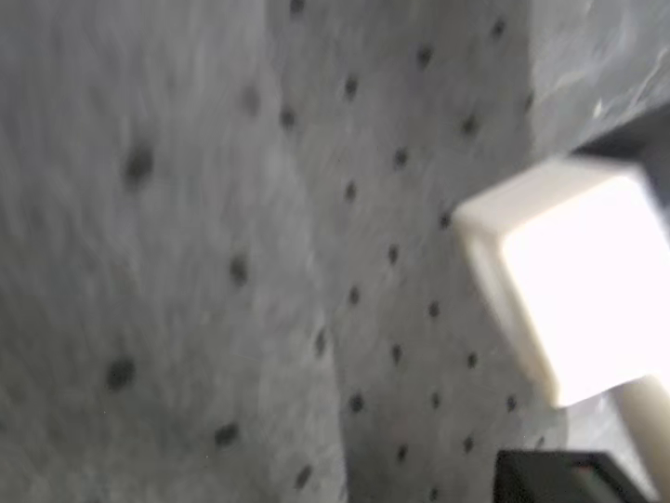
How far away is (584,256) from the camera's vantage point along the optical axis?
0.327 feet

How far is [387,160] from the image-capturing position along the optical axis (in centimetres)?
16.1

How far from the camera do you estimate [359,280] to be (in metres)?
0.161

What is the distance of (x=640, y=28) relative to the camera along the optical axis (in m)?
0.224

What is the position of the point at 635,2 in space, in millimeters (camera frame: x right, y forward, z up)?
(87, 218, 70)

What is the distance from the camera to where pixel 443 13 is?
0.537ft

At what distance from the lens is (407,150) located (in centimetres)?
16.5

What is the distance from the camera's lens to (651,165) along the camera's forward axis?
0.331ft

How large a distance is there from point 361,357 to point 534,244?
75mm

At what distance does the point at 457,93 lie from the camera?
173 millimetres

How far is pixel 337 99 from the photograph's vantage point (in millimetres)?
146

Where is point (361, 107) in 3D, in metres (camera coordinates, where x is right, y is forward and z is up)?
(0.005, 0.151, 0.031)

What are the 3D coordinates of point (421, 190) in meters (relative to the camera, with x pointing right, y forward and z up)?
(0.020, 0.171, 0.014)
